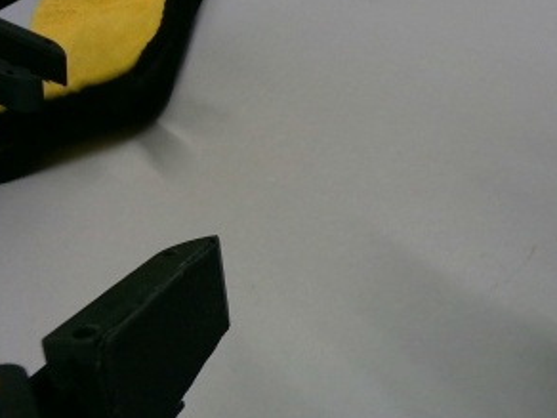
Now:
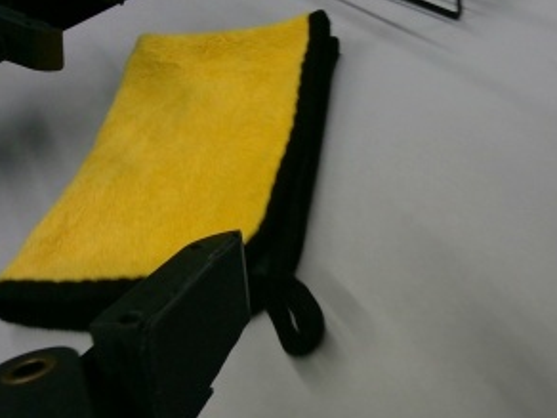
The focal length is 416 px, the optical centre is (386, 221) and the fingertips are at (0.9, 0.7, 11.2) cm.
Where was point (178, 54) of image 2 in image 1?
[74, 3]
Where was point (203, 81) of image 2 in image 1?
[99, 22]
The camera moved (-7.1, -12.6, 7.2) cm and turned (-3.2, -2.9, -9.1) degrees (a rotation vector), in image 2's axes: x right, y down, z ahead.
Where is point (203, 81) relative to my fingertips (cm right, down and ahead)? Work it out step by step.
Same point in image 1: (99, 22)
Lens distortion: small
With the camera's turn undone = (99, 22) rotated by (3.2, 2.9, 9.1) degrees = (157, -42)
Disparity in y = -42 - 81 = -123 px
Pixels from centre = -42 - 221 = -263 px
Depth = (focal length * move down - pixels from centre * move ahead) / disparity = (416 * (-12.6) - (-263) * 7.2) / (-123) = (-5241.6 - (-1893.6)) / (-123) = -3348 / (-123) = 27.2 cm
Right of the camera = (x - centre x) * depth / focal length = (203 - 386) * 27.2 / 416 = -12.0 cm
Down from the camera = (y - centre y) * depth / focal length = (81 - 221) * 27.2 / 416 = -9.2 cm
Offset = (right, down, depth) - fingertips = (-12.0, -9.2, 27.2) - (0.9, 0.7, 11.2) = (-12.9, -9.9, 16.0) cm
Would closing now pinch that exact spot? no
